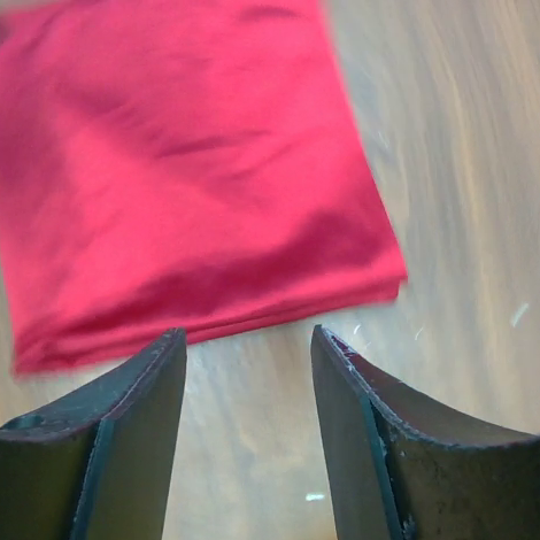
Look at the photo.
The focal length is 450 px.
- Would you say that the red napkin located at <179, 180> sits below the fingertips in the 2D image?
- no
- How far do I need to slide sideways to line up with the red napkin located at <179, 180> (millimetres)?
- left 44 mm
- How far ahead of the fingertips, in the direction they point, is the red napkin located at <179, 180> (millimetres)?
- about 151 mm
